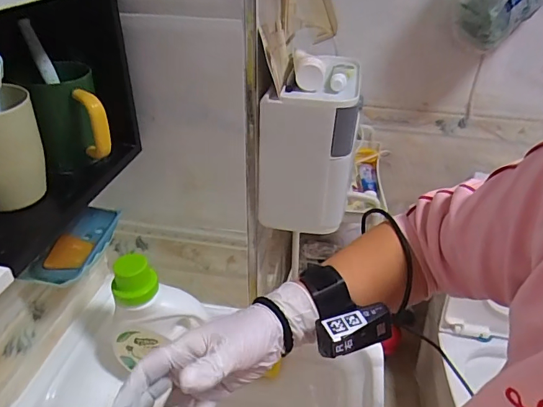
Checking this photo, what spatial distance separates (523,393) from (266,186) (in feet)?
1.417

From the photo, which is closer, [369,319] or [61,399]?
[369,319]

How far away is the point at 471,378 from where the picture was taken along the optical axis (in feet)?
4.038

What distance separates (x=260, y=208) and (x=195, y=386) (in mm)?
363

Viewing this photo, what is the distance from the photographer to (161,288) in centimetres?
61.4

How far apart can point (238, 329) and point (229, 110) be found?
0.318 meters

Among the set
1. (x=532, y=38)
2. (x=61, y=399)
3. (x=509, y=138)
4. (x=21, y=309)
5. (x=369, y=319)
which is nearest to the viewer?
(x=369, y=319)

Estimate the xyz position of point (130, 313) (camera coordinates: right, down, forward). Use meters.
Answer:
(-0.194, 0.151, 0.588)

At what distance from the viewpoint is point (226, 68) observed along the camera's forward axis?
1.750 ft

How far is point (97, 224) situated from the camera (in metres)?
0.604

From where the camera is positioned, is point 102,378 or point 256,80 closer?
point 256,80

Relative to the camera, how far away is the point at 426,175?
1.291 metres

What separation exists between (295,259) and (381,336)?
750 mm

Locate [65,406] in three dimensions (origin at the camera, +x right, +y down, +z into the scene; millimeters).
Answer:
(-289, 285, 599)

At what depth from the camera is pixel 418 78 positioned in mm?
1290

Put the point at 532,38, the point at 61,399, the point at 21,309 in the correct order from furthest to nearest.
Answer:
the point at 532,38
the point at 61,399
the point at 21,309

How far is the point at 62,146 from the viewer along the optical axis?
1.570 ft

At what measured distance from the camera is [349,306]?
1.312 feet

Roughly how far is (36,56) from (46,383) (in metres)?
0.431

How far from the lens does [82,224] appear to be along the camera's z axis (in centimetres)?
59.9

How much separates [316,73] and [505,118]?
0.776 meters

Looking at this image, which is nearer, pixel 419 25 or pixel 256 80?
pixel 256 80

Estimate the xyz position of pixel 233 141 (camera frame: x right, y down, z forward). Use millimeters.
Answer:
(-55, -89, 610)
